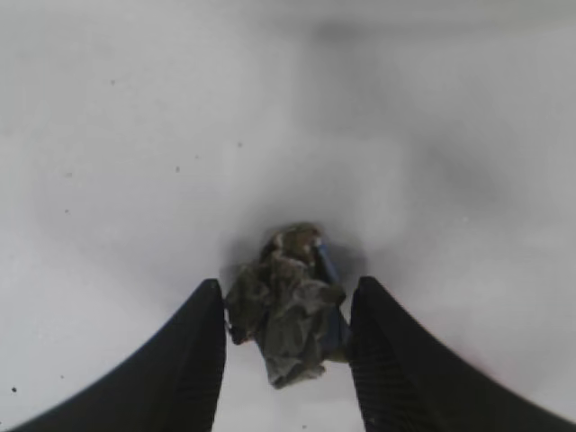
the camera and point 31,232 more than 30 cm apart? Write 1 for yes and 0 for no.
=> 0
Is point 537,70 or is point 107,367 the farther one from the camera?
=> Point 107,367
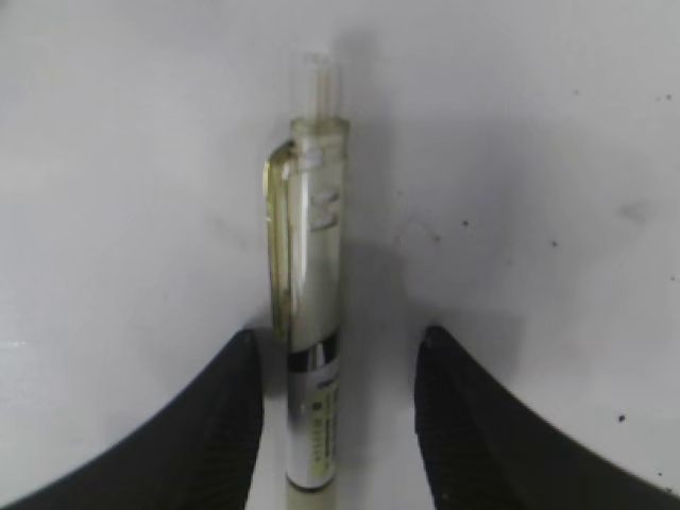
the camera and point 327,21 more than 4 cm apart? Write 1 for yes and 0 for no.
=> 1
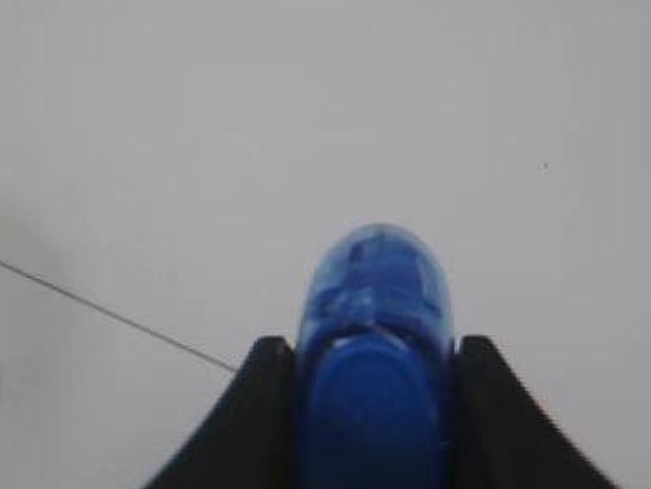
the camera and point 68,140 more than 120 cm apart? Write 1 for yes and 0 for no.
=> 0
